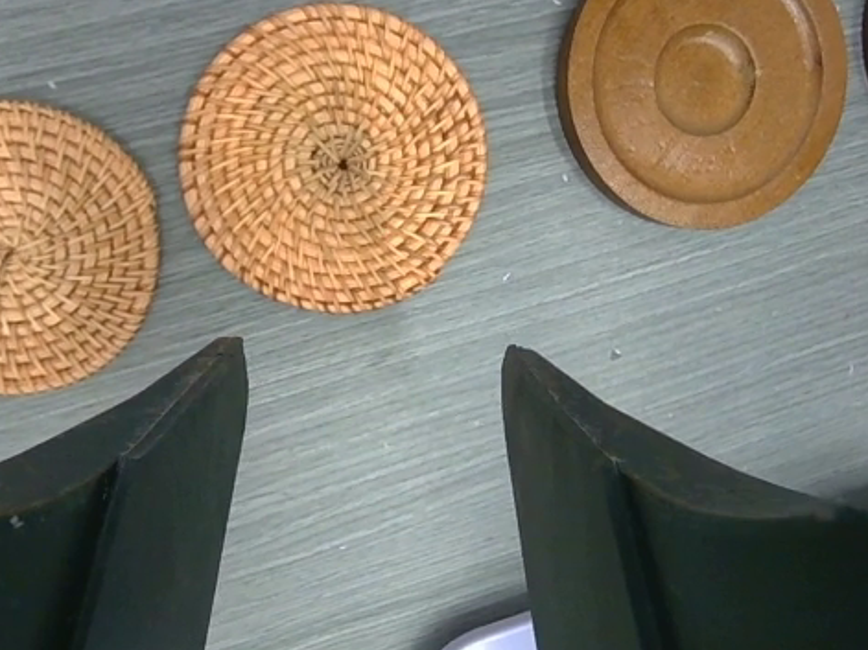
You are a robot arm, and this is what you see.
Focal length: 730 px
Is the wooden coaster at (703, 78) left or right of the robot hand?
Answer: Right, judging by the image.
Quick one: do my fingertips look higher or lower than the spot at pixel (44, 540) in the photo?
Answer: The fingertips are higher in the photo.
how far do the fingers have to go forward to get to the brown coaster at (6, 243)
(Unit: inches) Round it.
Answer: 3 inches or so.
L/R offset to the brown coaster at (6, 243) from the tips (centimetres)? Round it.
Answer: For the brown coaster at (6, 243): 12 centimetres to the left.
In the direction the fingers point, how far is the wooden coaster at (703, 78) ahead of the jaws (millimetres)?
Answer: I'd say 144 millimetres.
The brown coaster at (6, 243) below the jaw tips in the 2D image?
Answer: No.
